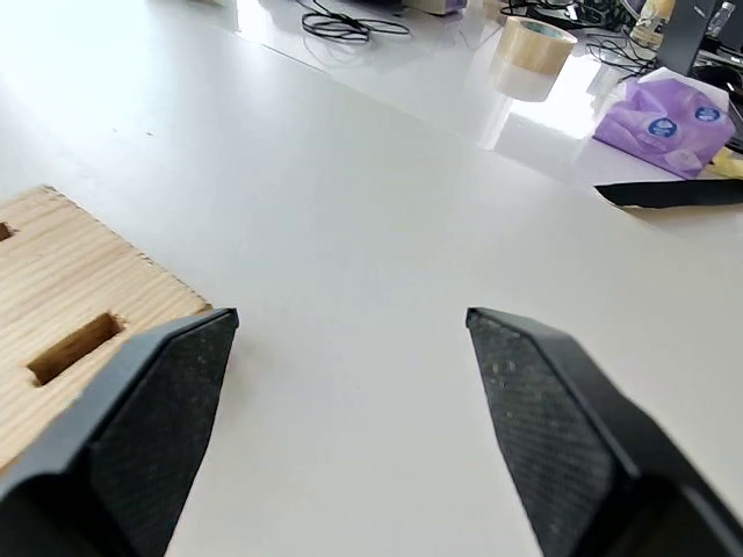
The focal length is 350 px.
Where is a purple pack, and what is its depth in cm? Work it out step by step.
Position in the image: (663, 116)
Endpoints: (612, 94), (724, 144)
Span in pixels = sqrt((724 - 612)^2 + (144 - 94)^2) = 123 px
Physical span: about 12.5 cm
Distance from the camera = focal length * physical span / span in pixels = 350 * 12.5 / 123 = 35.6 cm
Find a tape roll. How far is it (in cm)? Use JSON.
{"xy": [534, 43], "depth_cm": 52.5}
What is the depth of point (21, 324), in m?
0.13
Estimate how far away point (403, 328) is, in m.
0.19
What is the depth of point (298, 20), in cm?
50.4
